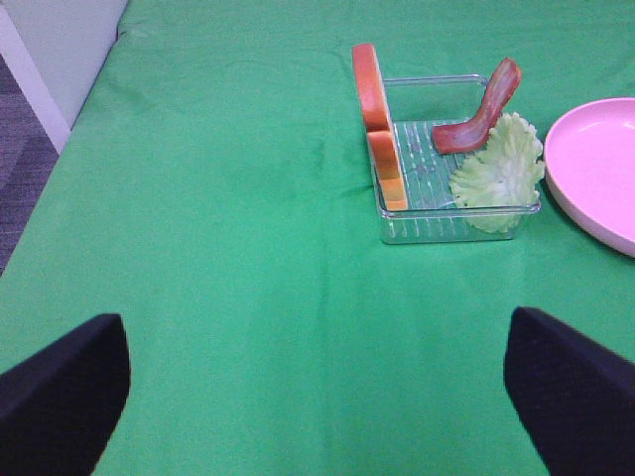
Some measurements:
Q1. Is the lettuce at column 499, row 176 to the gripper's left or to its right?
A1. right

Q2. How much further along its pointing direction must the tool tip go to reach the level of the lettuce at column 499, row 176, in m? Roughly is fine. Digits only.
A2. 0.35

